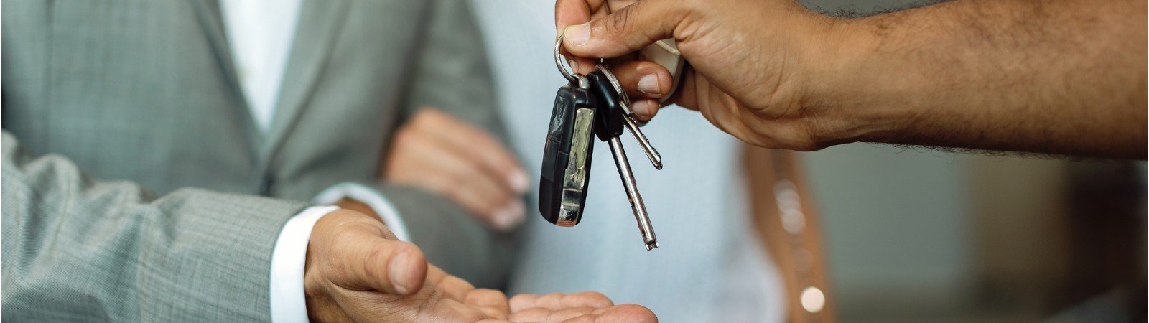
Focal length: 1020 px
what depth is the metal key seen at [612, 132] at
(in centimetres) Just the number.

48

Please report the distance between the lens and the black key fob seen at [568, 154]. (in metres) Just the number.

0.47

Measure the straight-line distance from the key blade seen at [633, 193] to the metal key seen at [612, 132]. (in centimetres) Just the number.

3

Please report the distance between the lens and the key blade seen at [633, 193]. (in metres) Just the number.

0.47

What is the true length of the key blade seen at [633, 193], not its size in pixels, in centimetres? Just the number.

5

